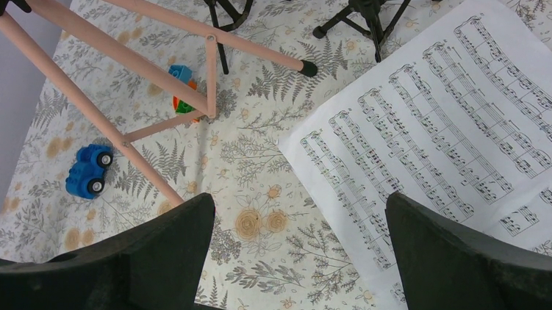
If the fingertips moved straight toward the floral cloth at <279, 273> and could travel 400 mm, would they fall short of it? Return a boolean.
False

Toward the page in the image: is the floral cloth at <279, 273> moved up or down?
up

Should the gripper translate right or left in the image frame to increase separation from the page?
left

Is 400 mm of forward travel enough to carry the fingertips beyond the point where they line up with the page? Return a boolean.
True

